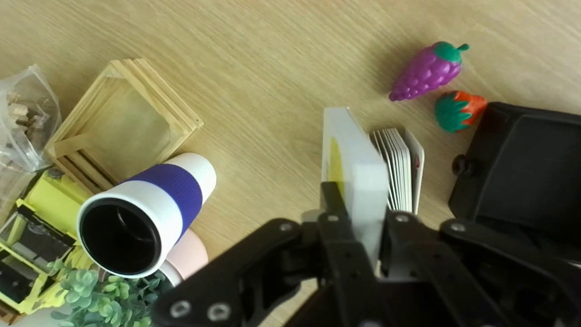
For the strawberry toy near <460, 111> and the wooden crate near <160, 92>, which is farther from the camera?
Farther: the wooden crate
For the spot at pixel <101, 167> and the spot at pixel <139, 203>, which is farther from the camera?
Farther: the spot at pixel <101, 167>
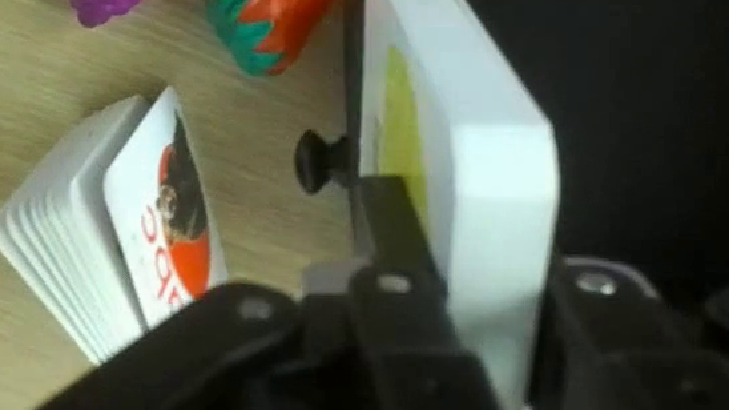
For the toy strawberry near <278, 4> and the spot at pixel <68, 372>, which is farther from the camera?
Farther: the spot at pixel <68, 372>
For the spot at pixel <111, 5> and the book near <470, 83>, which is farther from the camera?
Farther: the spot at pixel <111, 5>
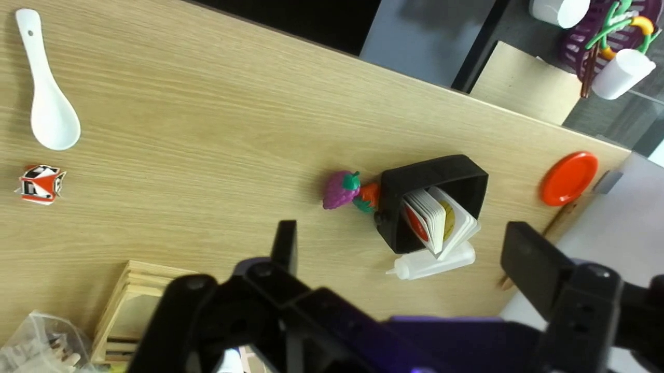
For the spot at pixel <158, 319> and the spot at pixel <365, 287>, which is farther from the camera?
Farther: the spot at pixel <365, 287>
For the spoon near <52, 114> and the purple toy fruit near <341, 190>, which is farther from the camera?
Farther: the purple toy fruit
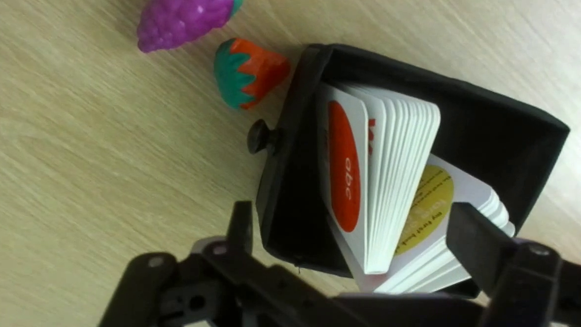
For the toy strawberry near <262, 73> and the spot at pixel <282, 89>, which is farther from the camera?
Farther: the spot at pixel <282, 89>
